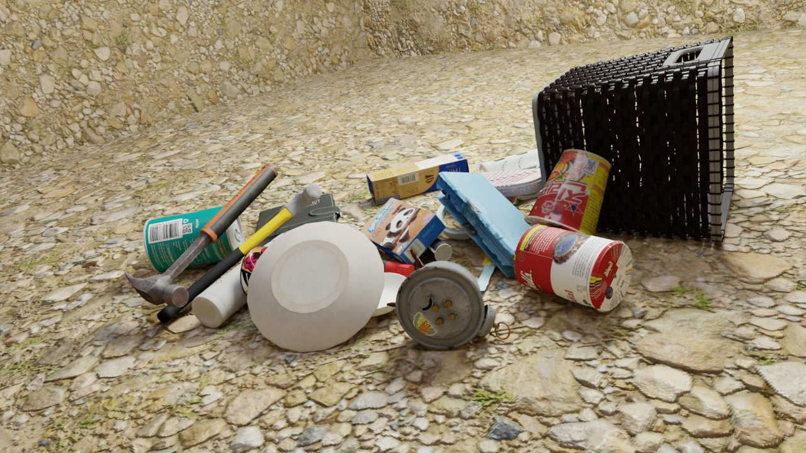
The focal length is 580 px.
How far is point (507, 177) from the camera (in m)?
1.060
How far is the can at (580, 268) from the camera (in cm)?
72.6
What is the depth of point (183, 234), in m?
0.979
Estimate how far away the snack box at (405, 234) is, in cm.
93.8
